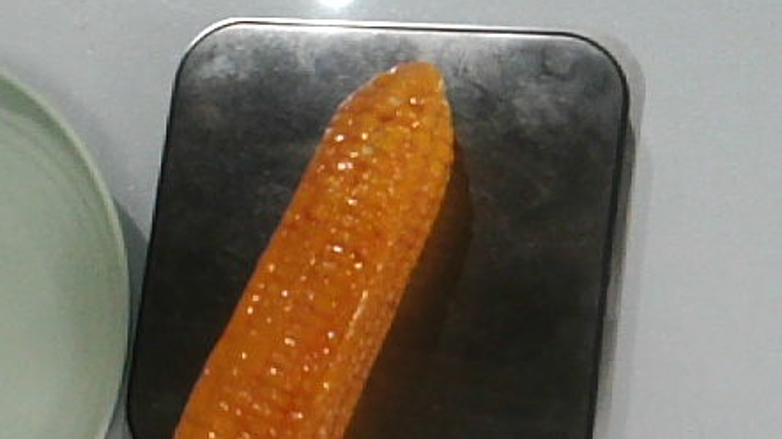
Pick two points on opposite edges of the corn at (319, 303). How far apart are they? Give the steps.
True size ~ 3.9 cm
Edge pixels: (252, 277), (387, 331)
Size in the image = sqrt((387 - 252)**2 + (331 - 277)**2) = 145 px
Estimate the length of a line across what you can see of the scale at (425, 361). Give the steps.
True size ~ 13.5 cm
Edge pixels: (140, 318), (596, 388)
Size in the image = sqrt((596 - 140)**2 + (388 - 318)**2) = 461 px
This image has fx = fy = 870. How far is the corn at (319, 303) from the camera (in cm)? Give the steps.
Depth = focal length * true size / size in the image = 870 * 3.9 / 145 = 23.4 cm
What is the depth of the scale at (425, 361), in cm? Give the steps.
Depth = focal length * true size / size in the image = 870 * 13.5 / 461 = 25.5 cm
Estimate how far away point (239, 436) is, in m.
0.219
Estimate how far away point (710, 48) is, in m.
0.278
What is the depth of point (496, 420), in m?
0.245
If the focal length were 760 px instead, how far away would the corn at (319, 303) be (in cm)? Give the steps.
Depth = focal length * true size / size in the image = 760 * 3.9 / 145 = 20.4 cm
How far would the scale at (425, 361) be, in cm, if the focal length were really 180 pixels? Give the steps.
Depth = focal length * true size / size in the image = 180 * 13.5 / 461 = 5.3 cm
